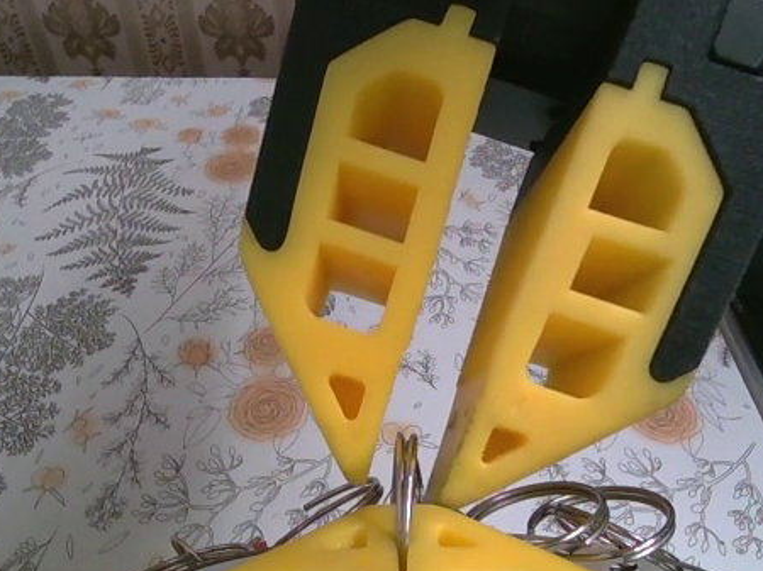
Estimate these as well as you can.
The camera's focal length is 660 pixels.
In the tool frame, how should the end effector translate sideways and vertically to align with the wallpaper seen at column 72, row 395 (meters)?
left by 0.167 meters and down by 0.124 meters
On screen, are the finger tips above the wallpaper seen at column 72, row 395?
no
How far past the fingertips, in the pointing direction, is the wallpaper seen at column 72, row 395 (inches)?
8.4 inches
